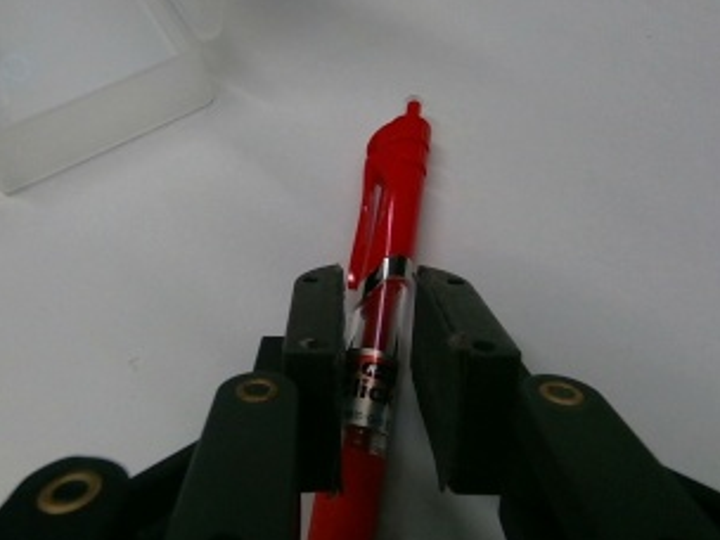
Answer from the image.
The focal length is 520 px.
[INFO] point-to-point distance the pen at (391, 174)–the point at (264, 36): 0.093m
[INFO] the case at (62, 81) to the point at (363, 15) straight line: 0.105m
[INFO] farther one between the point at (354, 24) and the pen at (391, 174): the point at (354, 24)
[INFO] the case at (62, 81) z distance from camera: 0.167m
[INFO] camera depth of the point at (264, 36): 0.173m
